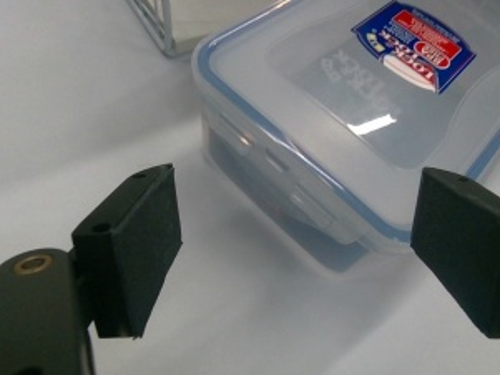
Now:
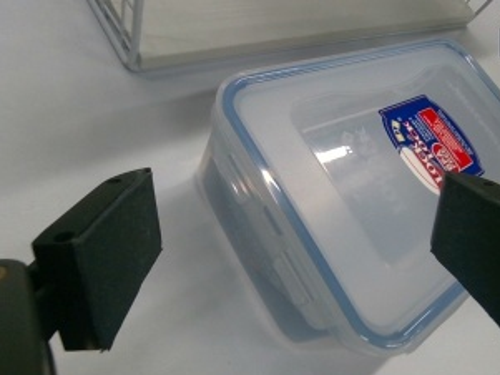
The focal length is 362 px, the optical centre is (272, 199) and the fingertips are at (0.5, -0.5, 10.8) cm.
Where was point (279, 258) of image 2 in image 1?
[294, 191]
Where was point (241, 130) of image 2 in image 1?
[224, 88]
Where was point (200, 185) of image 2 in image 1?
[208, 157]
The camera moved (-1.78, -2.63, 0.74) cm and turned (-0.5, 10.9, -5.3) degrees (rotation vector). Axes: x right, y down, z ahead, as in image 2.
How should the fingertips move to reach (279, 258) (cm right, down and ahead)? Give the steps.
Match in image 1: (294, 191)
Lens distortion: small
Without the rotation = (294, 191) rotated by (0.5, -10.9, 5.3) degrees = (226, 187)
Parallax in y = 187 − 258 = -71 px
Pixels from centre = 187 − 199 = -12 px
Depth = (focal length × move down − pixels from centre × move ahead) / parallax = (362 × (-2.63) − (-12) × 0.74) / (-71) = (-952.06 − (-8.88)) / (-71) = -943.18 / (-71) = 13.3 cm
Right of the camera = (x − centre x) × depth / focal length = (279 − 272) × 13.3 / 362 = 0.3 cm
Down from the camera = (y − centre y) × depth / focal length = (258 − 199) × 13.3 / 362 = 2.2 cm
From the fingertips = (right, down, depth) − fingertips = (0.3, 2.2, 13.3) − (0.5, -0.5, 10.8) = (-0.2, 2.7, 2.5) cm
Would closing now pinch that exact spot? no
